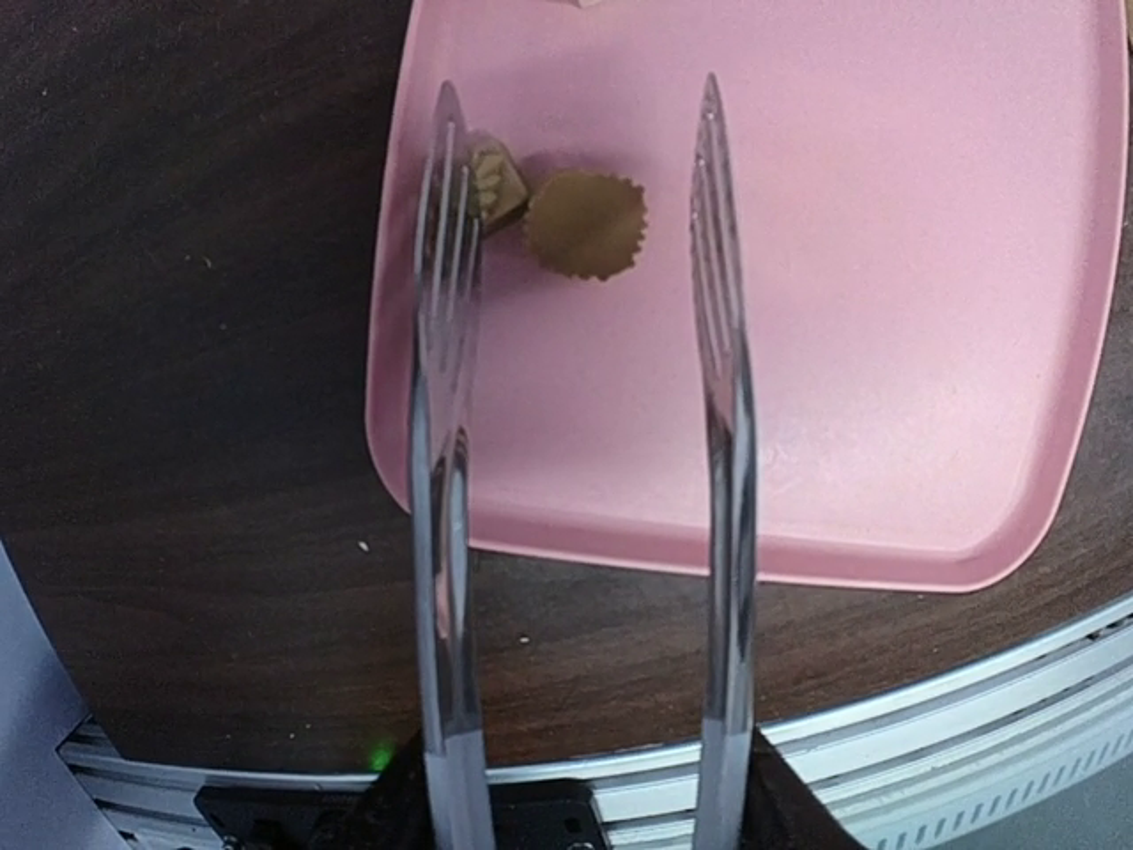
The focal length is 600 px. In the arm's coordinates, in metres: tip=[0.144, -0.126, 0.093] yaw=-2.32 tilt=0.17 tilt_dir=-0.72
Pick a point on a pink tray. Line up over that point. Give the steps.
Pink tray: at (930, 149)
Going straight down, the gripper lands at: (589, 567)
Gap right in the image ≈ 0.098 m
Gap up in the image ≈ 0.122 m
Image right, in the arm's axes = (cos(yaw), sin(yaw)) = (cos(-2.32), sin(-2.32)) = (-0.681, -0.732)
Image up, in the arm's axes = (-sin(yaw), cos(yaw)) = (0.732, -0.681)
Move = gap right × image right + gap up × image up = 0.098 × (-0.681, -0.732) + 0.122 × (0.732, -0.681) = (0.023, -0.155) m
Goal = tip + move = (0.144, -0.126) + (0.023, -0.155) = (0.167, -0.281) m
Distance to move = √(0.023² + (-0.155)²) = 0.157 m
Already lined up (within 0.02 m)? 0.157 ≥ 0.02, so no
